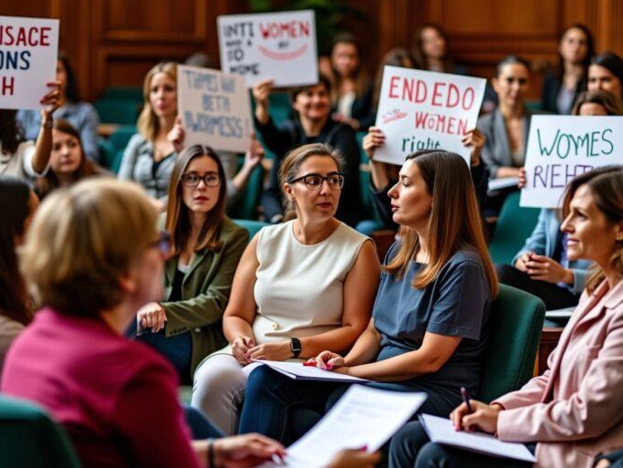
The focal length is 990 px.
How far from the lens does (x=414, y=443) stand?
2442 mm

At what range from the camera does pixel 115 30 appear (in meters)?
7.50

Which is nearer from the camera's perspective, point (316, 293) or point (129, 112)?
point (316, 293)

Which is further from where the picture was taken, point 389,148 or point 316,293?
point 389,148

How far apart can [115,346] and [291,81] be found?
3.54 metres

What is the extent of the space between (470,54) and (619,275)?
5.38m

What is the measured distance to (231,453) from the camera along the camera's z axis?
1866 mm

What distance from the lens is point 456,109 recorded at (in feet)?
12.4

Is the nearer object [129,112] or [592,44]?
[592,44]

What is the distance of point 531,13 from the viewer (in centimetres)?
737

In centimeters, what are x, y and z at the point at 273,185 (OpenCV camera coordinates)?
(-19, -24, 493)

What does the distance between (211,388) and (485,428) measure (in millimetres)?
946

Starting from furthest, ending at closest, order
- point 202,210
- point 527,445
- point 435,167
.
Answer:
point 202,210
point 435,167
point 527,445

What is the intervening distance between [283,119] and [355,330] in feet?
12.2

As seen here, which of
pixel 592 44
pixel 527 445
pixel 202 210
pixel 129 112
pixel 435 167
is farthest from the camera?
pixel 129 112

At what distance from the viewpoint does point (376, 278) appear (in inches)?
124

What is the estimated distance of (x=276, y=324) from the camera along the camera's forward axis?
321cm

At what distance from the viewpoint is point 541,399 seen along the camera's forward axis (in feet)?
8.10

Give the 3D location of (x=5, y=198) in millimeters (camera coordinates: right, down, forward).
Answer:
(-627, -73, 2035)

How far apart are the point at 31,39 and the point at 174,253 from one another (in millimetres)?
1070

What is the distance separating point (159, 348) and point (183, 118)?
58.4 inches

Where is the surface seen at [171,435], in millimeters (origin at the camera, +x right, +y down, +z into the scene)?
(-222, 321, 1578)

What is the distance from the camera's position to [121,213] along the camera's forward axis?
1.57m
